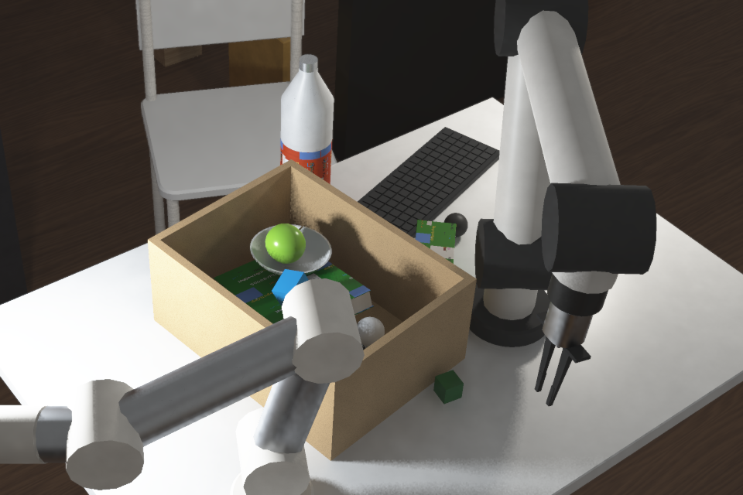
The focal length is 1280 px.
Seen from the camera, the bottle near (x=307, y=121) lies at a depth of 2.10 m.
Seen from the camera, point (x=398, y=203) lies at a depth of 2.28 m.
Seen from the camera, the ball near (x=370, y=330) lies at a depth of 1.89 m.
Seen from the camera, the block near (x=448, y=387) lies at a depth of 1.93 m.
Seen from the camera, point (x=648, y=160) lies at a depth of 3.99 m.
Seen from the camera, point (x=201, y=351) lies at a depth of 1.98 m.
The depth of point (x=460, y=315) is 1.93 m.
